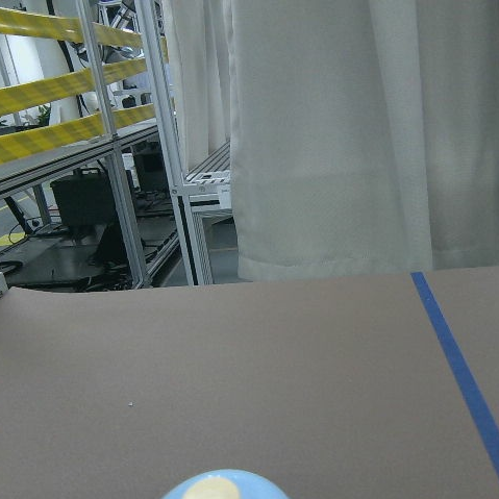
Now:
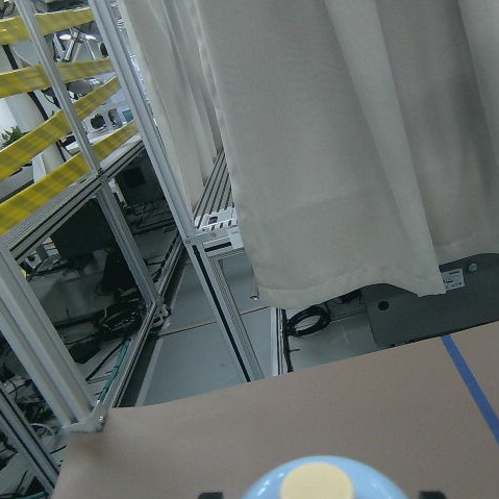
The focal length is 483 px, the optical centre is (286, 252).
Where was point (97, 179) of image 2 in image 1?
[110, 143]
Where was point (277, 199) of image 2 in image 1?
[275, 162]
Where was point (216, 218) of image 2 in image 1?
[209, 176]
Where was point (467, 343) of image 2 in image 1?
[439, 280]
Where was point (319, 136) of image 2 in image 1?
[331, 103]
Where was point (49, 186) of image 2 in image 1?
[58, 135]
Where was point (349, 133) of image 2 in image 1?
[363, 105]
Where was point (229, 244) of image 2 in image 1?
[217, 202]
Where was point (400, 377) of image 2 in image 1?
[352, 300]
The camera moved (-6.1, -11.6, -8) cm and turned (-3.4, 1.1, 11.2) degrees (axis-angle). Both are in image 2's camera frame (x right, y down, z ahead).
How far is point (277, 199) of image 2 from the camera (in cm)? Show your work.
In image 1: (275, 162)
Lens distortion: small
Without the rotation = (275, 162) rotated by (3.4, -1.1, -11.2) degrees = (245, 137)
Shift in y = 137 - 199 = -62 px
Pixels from centre = 137 - 252 = -115 px
Depth = (focal length * move down - pixels from centre * move ahead) / shift = (483 * (-11.6) - (-115) * (-8)) / (-62) = (-5602.8 - 920) / (-62) = -6522.8 / (-62) = 105.2 cm
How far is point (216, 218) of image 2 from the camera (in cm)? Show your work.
In image 1: (209, 176)
Lens distortion: small
Without the rotation = (209, 176) rotated by (3.4, -1.1, -11.2) degrees = (182, 164)
Shift in y = 164 - 218 = -54 px
Pixels from centre = 164 - 252 = -88 px
Depth = (focal length * move down - pixels from centre * move ahead) / shift = (483 * (-11.6) - (-88) * (-8)) / (-54) = (-5602.8 - 704) / (-54) = -6306.8 / (-54) = 116.8 cm
